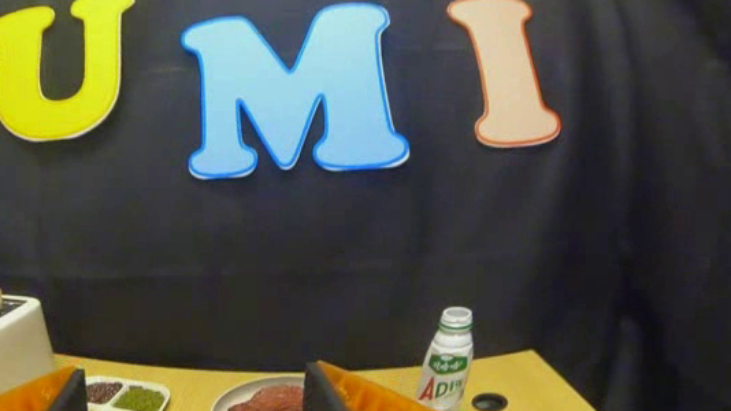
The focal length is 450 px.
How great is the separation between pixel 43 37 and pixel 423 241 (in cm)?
78.8

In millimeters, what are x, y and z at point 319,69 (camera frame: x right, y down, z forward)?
(-64, -250, 694)

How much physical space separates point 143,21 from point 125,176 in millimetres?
313

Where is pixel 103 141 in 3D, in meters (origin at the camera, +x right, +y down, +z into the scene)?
(-0.421, -0.122, 0.635)

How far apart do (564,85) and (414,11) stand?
1.044ft

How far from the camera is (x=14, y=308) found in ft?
1.523

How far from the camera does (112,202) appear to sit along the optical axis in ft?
2.114

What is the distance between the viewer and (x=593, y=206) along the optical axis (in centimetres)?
79.2

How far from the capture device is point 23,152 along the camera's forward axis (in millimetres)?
604

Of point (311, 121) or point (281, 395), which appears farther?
point (311, 121)

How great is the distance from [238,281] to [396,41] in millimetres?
522

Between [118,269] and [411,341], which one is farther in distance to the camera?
[411,341]

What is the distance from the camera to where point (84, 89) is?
2.036ft

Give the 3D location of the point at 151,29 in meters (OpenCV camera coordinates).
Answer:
(-0.339, -0.347, 0.638)

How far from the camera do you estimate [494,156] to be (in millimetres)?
751

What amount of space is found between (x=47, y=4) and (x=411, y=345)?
97.4 cm

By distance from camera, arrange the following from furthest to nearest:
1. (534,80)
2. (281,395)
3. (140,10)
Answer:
1. (534,80)
2. (140,10)
3. (281,395)

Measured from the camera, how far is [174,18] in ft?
2.108

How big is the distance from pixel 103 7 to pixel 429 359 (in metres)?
0.806

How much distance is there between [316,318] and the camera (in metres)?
0.718

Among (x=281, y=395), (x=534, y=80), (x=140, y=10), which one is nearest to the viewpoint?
(x=281, y=395)

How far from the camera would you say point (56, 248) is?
24.75 inches
